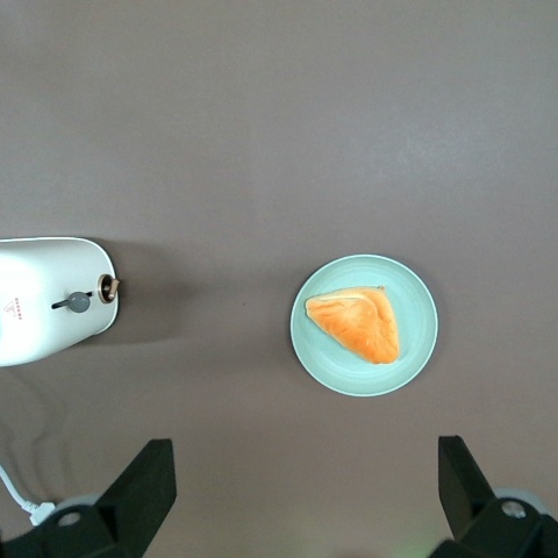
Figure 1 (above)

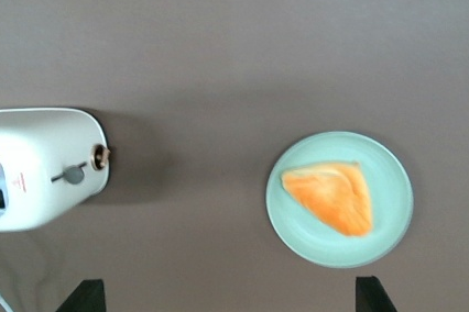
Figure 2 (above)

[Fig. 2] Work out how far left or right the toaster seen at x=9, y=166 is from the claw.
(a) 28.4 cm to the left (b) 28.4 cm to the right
(a)
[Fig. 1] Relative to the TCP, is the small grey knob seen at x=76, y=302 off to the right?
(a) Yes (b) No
(b)
